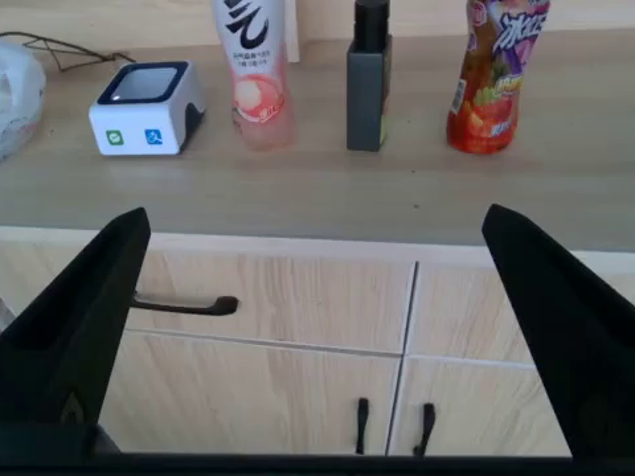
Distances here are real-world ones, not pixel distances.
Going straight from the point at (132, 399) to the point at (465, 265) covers 55.9 centimeters.
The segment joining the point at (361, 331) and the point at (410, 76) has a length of 36.7 centimeters.
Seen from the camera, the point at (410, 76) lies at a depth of 60.7 centimeters.
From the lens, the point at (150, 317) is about 47.6 centimeters away.
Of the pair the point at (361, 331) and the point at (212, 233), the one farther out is the point at (361, 331).
